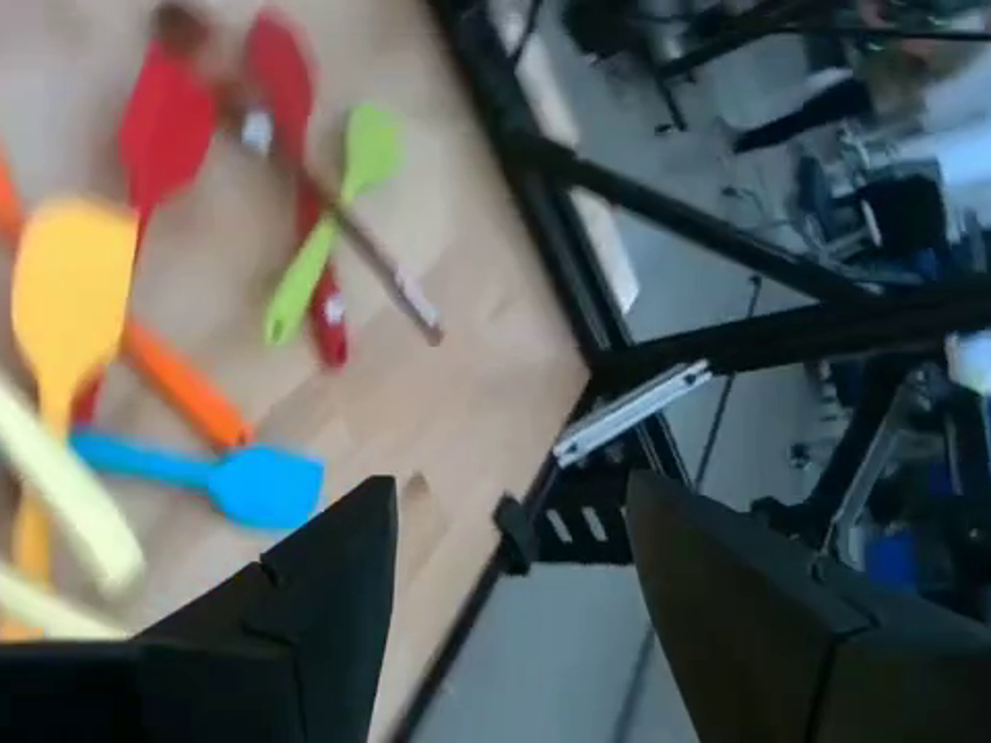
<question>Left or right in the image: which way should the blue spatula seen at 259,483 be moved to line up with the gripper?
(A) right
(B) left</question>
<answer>(A) right</answer>
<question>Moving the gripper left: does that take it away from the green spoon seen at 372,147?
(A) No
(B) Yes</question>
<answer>(A) No</answer>
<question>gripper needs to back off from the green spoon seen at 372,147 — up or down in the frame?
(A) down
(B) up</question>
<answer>(A) down</answer>
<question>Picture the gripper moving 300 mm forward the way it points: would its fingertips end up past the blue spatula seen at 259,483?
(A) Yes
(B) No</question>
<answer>(A) Yes</answer>
